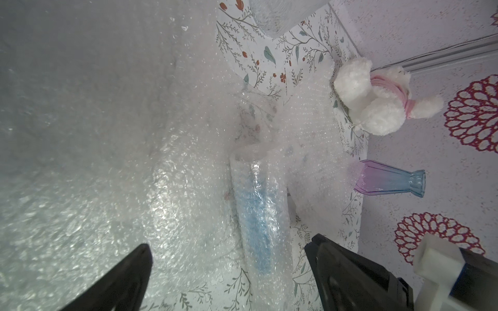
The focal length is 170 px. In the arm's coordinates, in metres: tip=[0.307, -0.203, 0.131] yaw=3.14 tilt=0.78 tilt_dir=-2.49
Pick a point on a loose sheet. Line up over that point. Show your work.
Loose sheet: at (94, 134)
Going straight down, the gripper lands at: (168, 201)
Gap right in the image: about -0.061 m
Gap up in the image: about 0.066 m
Image right, in the arm's axes = (cos(yaw), sin(yaw)) = (cos(3.14), sin(3.14)) = (-1.000, 0.002)
Image up, in the arm's axes = (-sin(yaw), cos(yaw)) = (-0.002, -1.000)
Move = gap right * image right + gap up * image up = -0.061 * (-1.000, 0.002) + 0.066 * (-0.002, -1.000) = (0.061, -0.066) m
Goal = tip + move = (0.307, -0.203) + (0.061, -0.066) = (0.368, -0.269) m
Length of the move = sqrt(0.061^2 + (-0.066)^2) = 0.090 m
Lined up already (within 0.02 m)? 0.090 >= 0.02, so no
